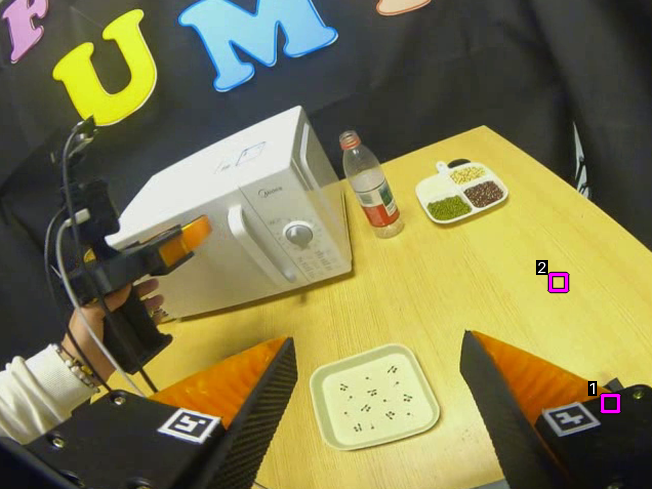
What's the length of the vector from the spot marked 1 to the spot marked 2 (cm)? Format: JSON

{"estimate_cm": 37.4}

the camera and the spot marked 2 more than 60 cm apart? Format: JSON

{"estimate": false}

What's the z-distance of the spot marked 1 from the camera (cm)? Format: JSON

{"estimate_cm": 5.9}

